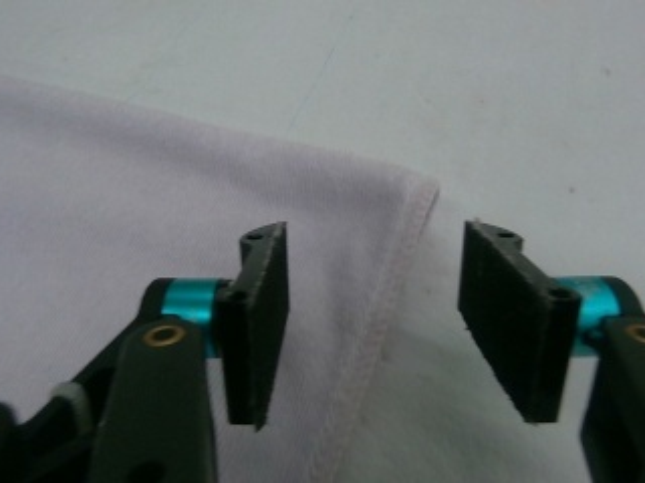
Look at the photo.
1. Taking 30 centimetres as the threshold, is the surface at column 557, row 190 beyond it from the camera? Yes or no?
no
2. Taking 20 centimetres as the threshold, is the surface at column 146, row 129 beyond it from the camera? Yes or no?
no
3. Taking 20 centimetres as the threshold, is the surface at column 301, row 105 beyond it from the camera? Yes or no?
no
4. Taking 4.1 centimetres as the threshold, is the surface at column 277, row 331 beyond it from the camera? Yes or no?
yes
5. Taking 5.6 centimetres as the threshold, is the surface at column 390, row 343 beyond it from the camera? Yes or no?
yes
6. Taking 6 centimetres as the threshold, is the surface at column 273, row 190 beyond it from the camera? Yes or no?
yes
